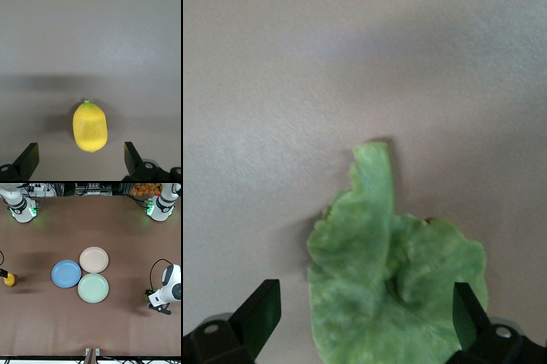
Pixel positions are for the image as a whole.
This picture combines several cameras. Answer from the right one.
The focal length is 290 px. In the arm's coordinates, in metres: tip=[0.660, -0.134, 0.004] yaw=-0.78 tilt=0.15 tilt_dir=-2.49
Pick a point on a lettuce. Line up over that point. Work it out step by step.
Lettuce: at (387, 277)
Spot straight below the gripper: (367, 296)
Gap right in the image ≈ 0.011 m
Gap up in the image ≈ 0.010 m
Image right, in the arm's axes = (cos(yaw), sin(yaw)) = (cos(-0.78), sin(-0.78)) = (0.711, -0.703)
Image up, in the arm's axes = (-sin(yaw), cos(yaw)) = (0.703, 0.711)
Move = gap right × image right + gap up × image up = 0.011 × (0.711, -0.703) + 0.010 × (0.703, 0.711) = (0.015, -0.001) m
Goal = tip + move = (0.660, -0.134) + (0.015, -0.001) = (0.675, -0.135) m
Distance to move = √(0.015² + (-0.001)²) = 0.015 m
Already lined up (within 0.02 m)? 0.015 < 0.02, so yes
